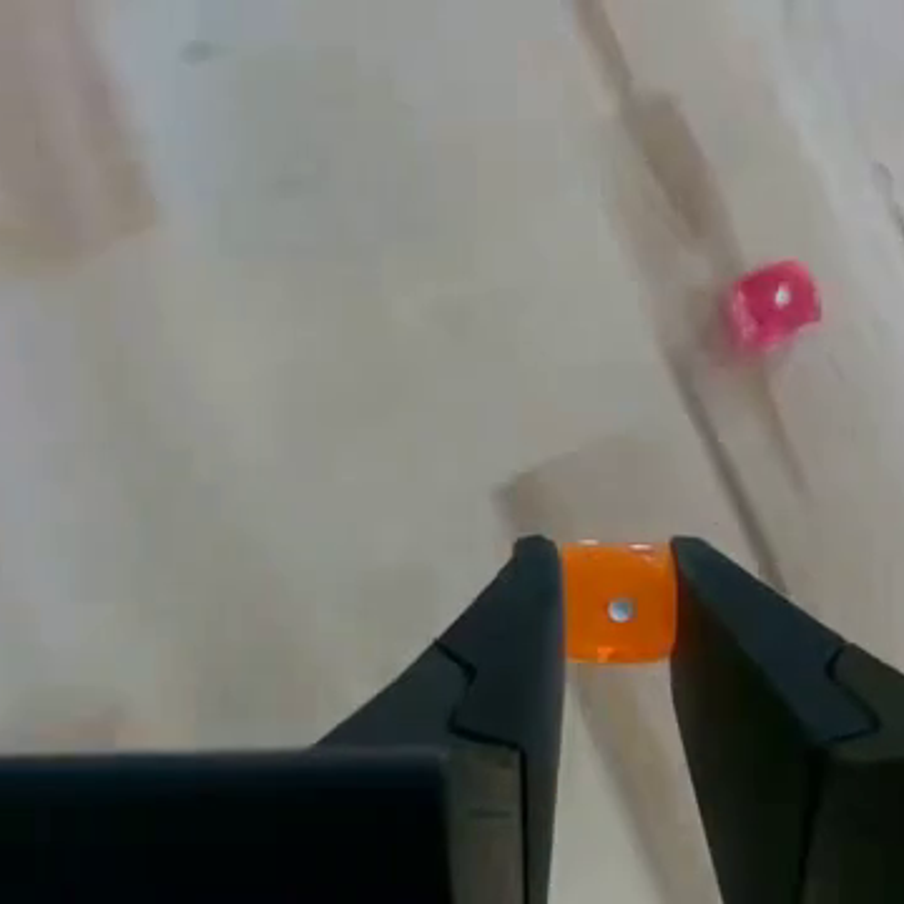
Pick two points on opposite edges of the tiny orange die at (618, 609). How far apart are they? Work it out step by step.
Real span ≈ 1.5 cm
Edges: (618, 543), (618, 664)
Span in pixels = 664 - 543 = 121 px
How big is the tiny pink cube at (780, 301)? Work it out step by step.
Real span ≈ 2.0 cm
Edges: (723, 330), (815, 284)
Span in pixels = √((815 - 723)² + (330 - 284)²) = 103 px
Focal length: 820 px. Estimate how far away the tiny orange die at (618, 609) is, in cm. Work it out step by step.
Distance from the camera = focal length × real span / span in pixels = 820 × 1.5 / 121 = 10.2 cm
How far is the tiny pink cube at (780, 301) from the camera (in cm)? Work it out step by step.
Distance from the camera = focal length × real span / span in pixels = 820 × 2.0 / 103 = 15.9 cm
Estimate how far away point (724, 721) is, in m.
0.08
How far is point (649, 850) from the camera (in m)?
0.16
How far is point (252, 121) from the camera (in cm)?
17.5
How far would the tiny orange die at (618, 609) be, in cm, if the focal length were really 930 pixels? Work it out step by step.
Distance from the camera = focal length × real span / span in pixels = 930 × 1.5 / 121 = 11.5 cm
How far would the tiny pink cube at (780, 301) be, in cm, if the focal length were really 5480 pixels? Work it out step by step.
Distance from the camera = focal length × real span / span in pixels = 5480 × 2.0 / 103 = 106.4 cm
